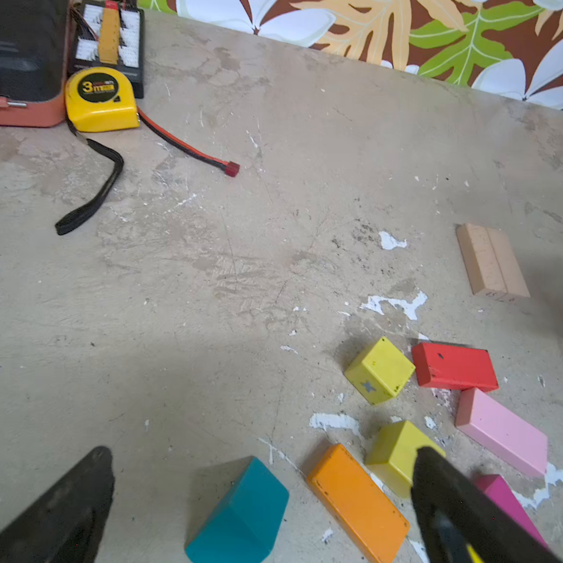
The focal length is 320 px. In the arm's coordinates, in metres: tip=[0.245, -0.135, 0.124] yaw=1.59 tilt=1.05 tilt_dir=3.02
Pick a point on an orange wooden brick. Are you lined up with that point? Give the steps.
Orange wooden brick: at (369, 516)
Where the gripper would land if lowered vertically: (214, 488)
Offset right in the image ≈ 0.089 m
Offset up in the image ≈ -0.014 m
Image right, in the arm's axes = (cos(yaw), sin(yaw)) = (cos(1.59), sin(1.59)) = (-0.019, 1.000)
Image up, in the arm's axes = (-sin(yaw), cos(yaw)) = (-1.000, -0.019)
Move = offset right · image right + offset up · image up = 0.089 · (-0.019, 1.000) + (-0.014) · (-1.000, -0.019) = (0.012, 0.089) m
Target = tip + move = (0.245, -0.135) + (0.012, 0.089) = (0.257, -0.046) m
Length of the move = √(0.012² + 0.089²) = 0.090 m
Lined up (within 0.02 m)? 0.090 ≥ 0.02, so no
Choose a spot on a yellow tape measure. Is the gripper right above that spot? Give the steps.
Yellow tape measure: at (100, 92)
Where the gripper would land if lowered vertically: (214, 488)
Offset right in the image ≈ -0.124 m
Offset up in the image ≈ 0.282 m
Image right, in the arm's axes = (cos(yaw), sin(yaw)) = (cos(1.59), sin(1.59)) = (-0.019, 1.000)
Image up, in the arm's axes = (-sin(yaw), cos(yaw)) = (-1.000, -0.019)
Move = offset right · image right + offset up · image up = -0.124 · (-0.019, 1.000) + 0.282 · (-1.000, -0.019) = (-0.280, -0.129) m
Target = tip + move = (0.245, -0.135) + (-0.280, -0.129) = (-0.035, -0.264) m
Length of the move = √((-0.280)² + (-0.129)²) = 0.308 m
Lined up (within 0.02 m)? 0.308 ≥ 0.02, so no
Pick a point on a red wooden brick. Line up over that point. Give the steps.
Red wooden brick: at (449, 366)
Where the gripper would land if lowered vertically: (214, 488)
Offset right in the image ≈ 0.172 m
Offset up in the image ≈ 0.074 m
Image right, in the arm's axes = (cos(yaw), sin(yaw)) = (cos(1.59), sin(1.59)) = (-0.019, 1.000)
Image up, in the arm's axes = (-sin(yaw), cos(yaw)) = (-1.000, -0.019)
Move = offset right · image right + offset up · image up = 0.172 · (-0.019, 1.000) + 0.074 · (-1.000, -0.019) = (-0.077, 0.171) m
Target = tip + move = (0.245, -0.135) + (-0.077, 0.171) = (0.168, 0.036) m
Length of the move = √((-0.077)² + 0.171²) = 0.188 m
Lined up before moving (within 0.02 m)? 0.188 ≥ 0.02, so no
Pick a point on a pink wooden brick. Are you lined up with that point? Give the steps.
Pink wooden brick: at (487, 420)
Where the gripper would land if lowered vertically: (214, 488)
Offset right in the image ≈ 0.193 m
Offset up in the image ≈ 0.038 m
Image right, in the arm's axes = (cos(yaw), sin(yaw)) = (cos(1.59), sin(1.59)) = (-0.019, 1.000)
Image up, in the arm's axes = (-sin(yaw), cos(yaw)) = (-1.000, -0.019)
Move = offset right · image right + offset up · image up = 0.193 · (-0.019, 1.000) + 0.038 · (-1.000, -0.019) = (-0.042, 0.192) m
Target = tip + move = (0.245, -0.135) + (-0.042, 0.192) = (0.203, 0.057) m
Length of the move = √((-0.042)² + 0.192²) = 0.197 m
Lined up (within 0.02 m)? 0.197 ≥ 0.02, so no
